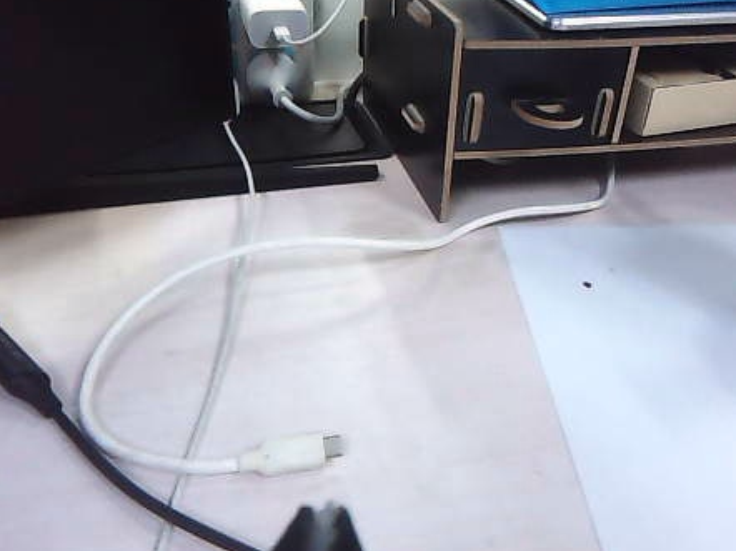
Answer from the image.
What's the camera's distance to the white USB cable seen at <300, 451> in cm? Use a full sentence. From the viewpoint of this photo, the white USB cable seen at <300, 451> is 28.8 cm away.
